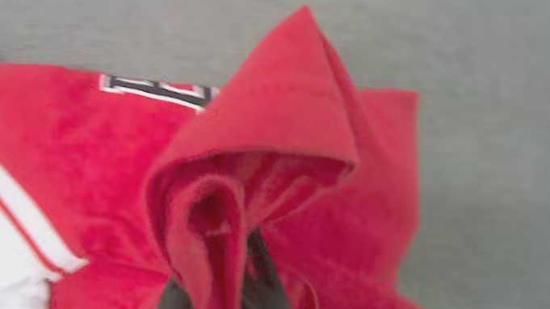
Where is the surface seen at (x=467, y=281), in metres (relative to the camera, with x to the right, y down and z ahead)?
(0.083, 0.056, 0.187)

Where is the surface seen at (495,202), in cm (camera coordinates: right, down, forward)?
(9.7, 2.1, 19.1)

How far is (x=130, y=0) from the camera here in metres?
0.226

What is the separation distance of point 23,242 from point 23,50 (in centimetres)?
12.7

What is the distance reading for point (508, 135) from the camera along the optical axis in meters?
0.196

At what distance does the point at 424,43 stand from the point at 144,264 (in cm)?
17.1

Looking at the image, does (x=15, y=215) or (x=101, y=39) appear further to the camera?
(x=101, y=39)

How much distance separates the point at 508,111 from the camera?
19.9cm

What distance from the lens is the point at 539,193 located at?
19.1cm

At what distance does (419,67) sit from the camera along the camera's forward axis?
206 millimetres

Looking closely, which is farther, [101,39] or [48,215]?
[101,39]

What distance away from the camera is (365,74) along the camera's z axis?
0.678 ft

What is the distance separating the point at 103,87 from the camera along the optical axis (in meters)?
0.182

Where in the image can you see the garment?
(269,135)

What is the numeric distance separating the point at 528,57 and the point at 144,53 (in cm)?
19.2

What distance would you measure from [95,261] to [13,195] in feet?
0.157

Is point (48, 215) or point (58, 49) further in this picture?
point (58, 49)

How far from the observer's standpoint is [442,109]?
200 millimetres
